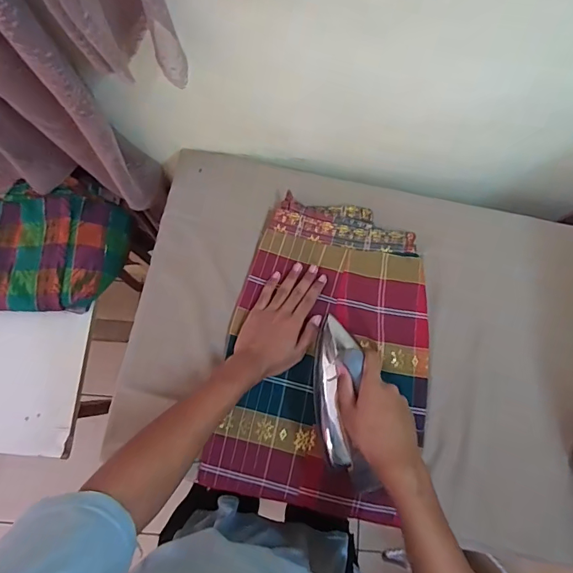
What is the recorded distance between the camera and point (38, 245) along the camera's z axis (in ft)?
2.341

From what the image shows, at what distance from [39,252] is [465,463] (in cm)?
75.6

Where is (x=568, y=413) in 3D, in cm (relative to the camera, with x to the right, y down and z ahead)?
(38.3, 17.2, 55.3)

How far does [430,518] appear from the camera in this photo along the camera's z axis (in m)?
0.385

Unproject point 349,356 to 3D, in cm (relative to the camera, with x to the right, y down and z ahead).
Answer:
(7.7, 8.5, 49.3)

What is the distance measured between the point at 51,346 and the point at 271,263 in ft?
1.448

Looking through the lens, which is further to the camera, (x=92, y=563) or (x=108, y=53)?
(x=108, y=53)

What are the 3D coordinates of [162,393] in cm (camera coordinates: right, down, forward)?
(-17.0, 14.7, 55.7)

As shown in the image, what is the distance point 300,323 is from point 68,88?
388mm

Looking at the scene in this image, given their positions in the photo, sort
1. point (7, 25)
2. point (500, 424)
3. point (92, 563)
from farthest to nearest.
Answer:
point (500, 424) → point (7, 25) → point (92, 563)

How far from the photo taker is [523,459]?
550 mm

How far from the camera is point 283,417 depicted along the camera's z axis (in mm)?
559

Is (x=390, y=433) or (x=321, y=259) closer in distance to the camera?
(x=390, y=433)

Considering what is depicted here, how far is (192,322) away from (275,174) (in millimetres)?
269

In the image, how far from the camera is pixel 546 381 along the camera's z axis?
1.829 ft

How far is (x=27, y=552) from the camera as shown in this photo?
0.960 ft

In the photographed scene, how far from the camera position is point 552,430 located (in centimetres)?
55.2

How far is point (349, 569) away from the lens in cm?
57.3

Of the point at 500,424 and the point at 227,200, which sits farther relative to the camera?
the point at 227,200

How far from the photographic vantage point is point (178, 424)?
455 mm

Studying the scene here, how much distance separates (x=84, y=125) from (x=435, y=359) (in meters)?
0.553

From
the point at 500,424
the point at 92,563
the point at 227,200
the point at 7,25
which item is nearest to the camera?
the point at 92,563

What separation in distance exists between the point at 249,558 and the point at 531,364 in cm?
44.0
